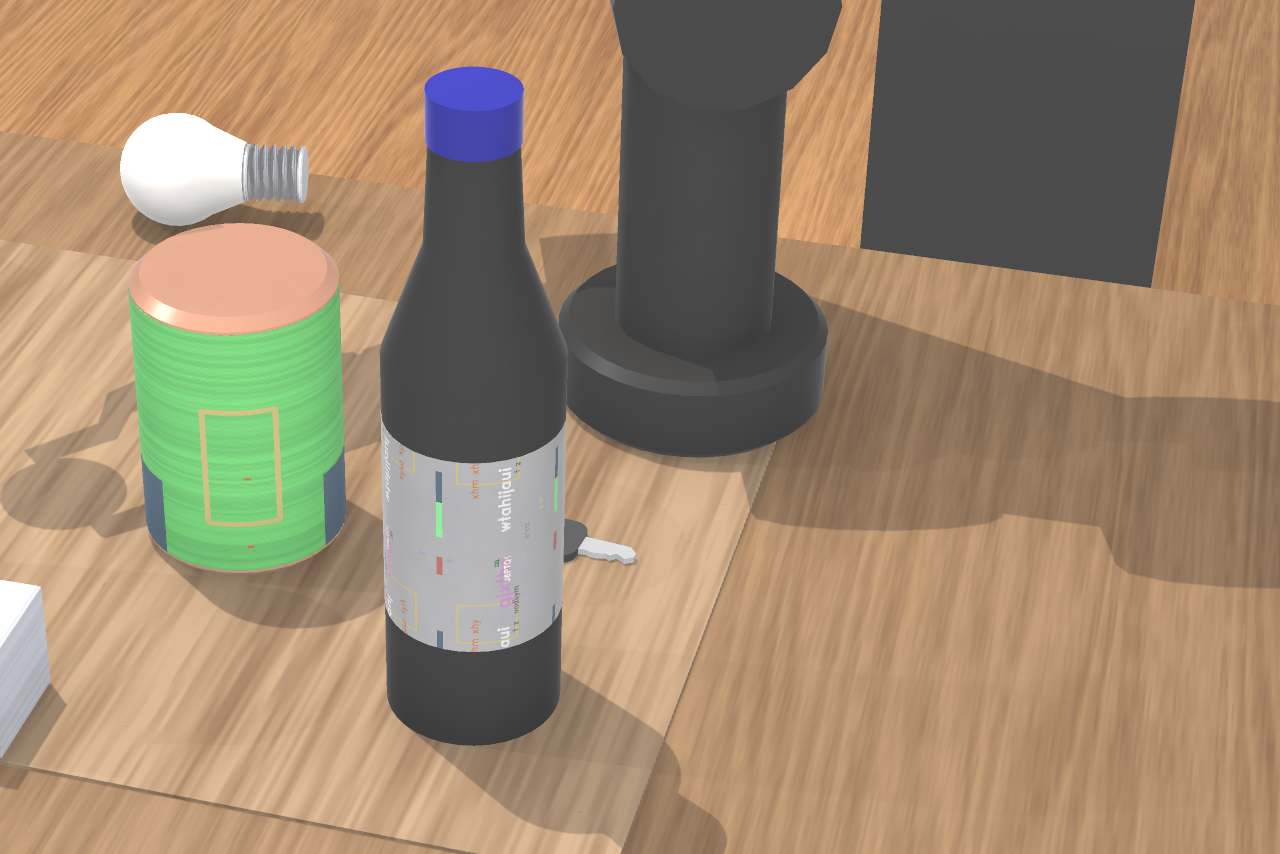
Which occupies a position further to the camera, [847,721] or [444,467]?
[847,721]

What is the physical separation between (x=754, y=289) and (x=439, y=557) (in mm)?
232

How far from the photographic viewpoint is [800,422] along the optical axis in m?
1.107

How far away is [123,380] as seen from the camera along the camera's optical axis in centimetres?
112.8

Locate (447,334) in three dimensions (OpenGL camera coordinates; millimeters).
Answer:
(-59, 29, -865)

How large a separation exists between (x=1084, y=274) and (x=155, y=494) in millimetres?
1402

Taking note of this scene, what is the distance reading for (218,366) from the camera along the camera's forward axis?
0.967 metres

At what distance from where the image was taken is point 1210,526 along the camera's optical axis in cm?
107.0

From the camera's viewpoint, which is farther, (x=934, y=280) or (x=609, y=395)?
(x=934, y=280)

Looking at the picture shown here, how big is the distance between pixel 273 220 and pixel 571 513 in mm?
262

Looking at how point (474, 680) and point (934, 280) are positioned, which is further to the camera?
point (934, 280)

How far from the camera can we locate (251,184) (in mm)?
1223

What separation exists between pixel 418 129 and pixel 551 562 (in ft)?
6.973

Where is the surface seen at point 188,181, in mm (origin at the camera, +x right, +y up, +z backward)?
(-195, 106, -1208)

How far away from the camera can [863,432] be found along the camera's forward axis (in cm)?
111.7

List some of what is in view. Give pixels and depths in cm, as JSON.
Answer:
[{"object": "bottle", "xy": [473, 439], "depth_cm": 87.6}]

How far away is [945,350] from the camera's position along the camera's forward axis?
1.171m

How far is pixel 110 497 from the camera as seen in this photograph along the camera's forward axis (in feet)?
3.475
